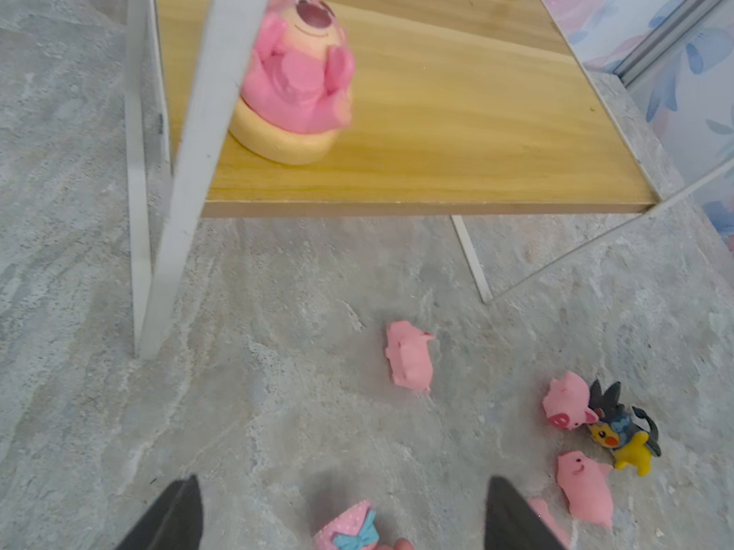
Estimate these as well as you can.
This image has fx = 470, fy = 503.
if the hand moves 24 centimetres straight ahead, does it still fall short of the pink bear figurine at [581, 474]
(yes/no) no
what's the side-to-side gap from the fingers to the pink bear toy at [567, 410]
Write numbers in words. right: seventeen centimetres
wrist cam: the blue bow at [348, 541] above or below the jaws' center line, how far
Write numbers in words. down: seventeen centimetres
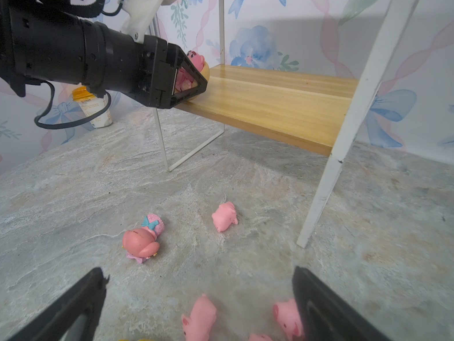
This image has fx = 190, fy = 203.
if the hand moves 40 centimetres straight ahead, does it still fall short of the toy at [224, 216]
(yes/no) no
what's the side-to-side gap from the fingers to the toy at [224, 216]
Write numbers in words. right: three centimetres
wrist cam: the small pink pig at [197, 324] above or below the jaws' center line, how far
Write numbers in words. down: fourteen centimetres
